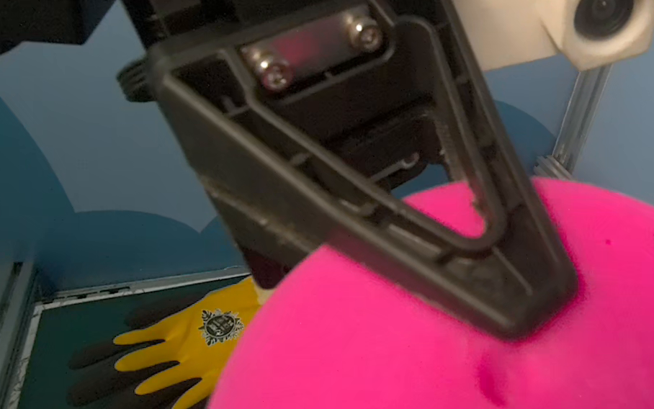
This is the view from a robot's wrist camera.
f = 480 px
Query: What distance separates the spot at pixel (153, 336) from the camera in cm?
Result: 56
Query: What distance separates the spot at pixel (439, 274) from the camera in cm?
Result: 7
Query: What distance separates the spot at pixel (518, 189) from the camera in cm?
Result: 8
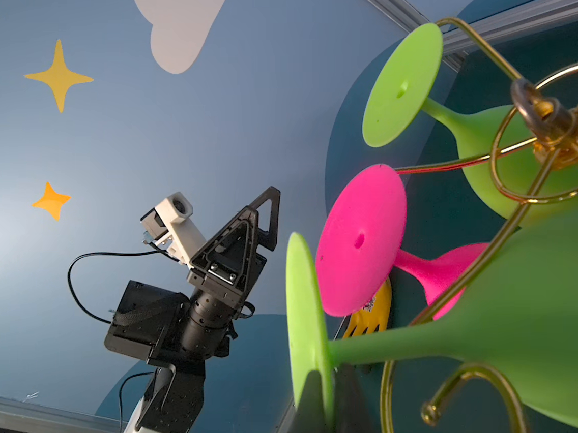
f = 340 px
Query: What distance separates the spot at pixel (101, 290) from the camera in cm?
Result: 74
Query: What distance separates the spot at pixel (260, 327) from the camera in cm?
Result: 85
Query: What distance separates the spot at pixel (350, 251) from the camera in cm?
Result: 18
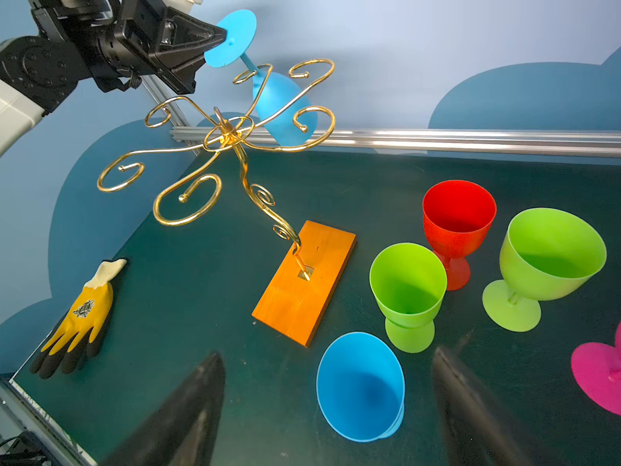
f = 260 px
Query: What distance separates the spot at pixel (580, 68) from the camera in cm?
Result: 38
Query: What distance separates the spot at pixel (212, 343) from the camera in cm?
Result: 51
Query: What distance separates the spot at pixel (227, 449) from the camera in cm?
Result: 41
